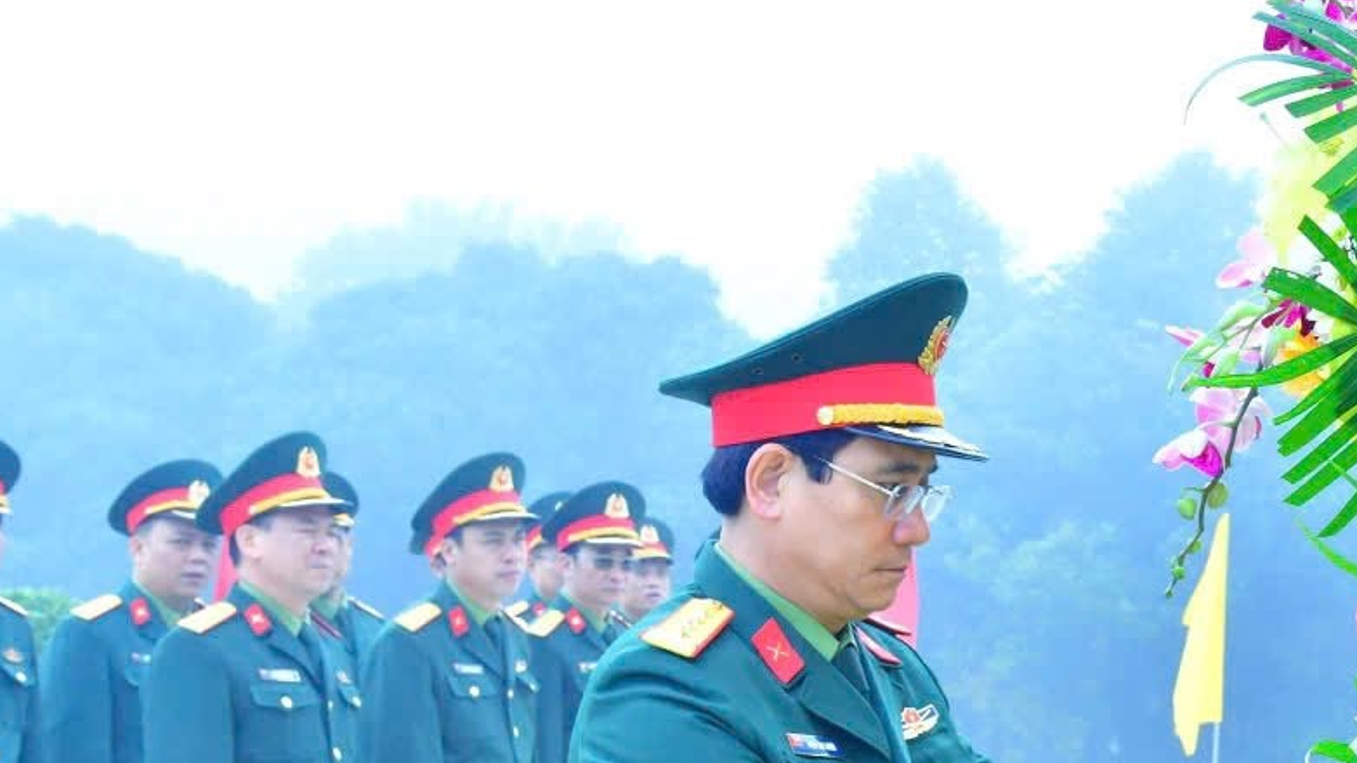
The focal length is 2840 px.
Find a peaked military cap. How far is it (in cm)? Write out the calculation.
Position in the image: (844, 375)
Endpoints: (667, 394), (948, 347)
Size in pixels = sqrt((948 - 667)**2 + (394 - 347)**2) = 285 px
Actual size ~ 32.1 cm
Distance from the camera = focal length * actual size / size in pixels = 2840 * 32.1 / 285 = 319.9 cm
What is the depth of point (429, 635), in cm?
546.5
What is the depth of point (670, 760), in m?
2.971
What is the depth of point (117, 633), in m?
5.587
